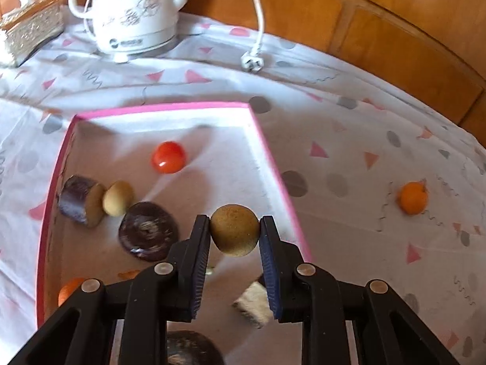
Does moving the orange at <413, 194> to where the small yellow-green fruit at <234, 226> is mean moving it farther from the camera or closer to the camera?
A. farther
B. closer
B
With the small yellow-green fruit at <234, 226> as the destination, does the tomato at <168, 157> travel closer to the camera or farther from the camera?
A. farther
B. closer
B
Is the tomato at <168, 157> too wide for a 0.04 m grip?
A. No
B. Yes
A
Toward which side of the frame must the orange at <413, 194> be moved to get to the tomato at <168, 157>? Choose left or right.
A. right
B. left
B
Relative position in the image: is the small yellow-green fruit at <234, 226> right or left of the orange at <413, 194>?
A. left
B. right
A
